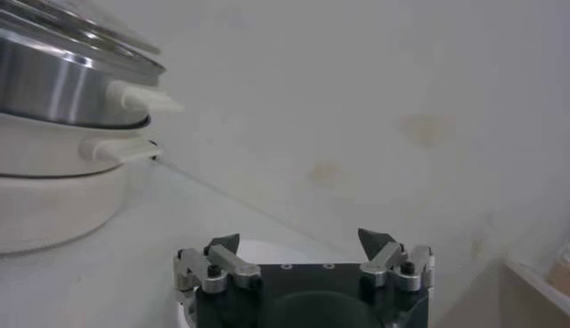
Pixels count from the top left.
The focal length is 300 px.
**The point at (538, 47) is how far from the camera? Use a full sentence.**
The photo places the point at (538, 47) at a depth of 51.2 centimetres.

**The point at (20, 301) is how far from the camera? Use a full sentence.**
The photo places the point at (20, 301) at a depth of 25.6 centimetres.

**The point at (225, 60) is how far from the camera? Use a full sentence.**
The photo places the point at (225, 60) at a depth of 61.7 centimetres.

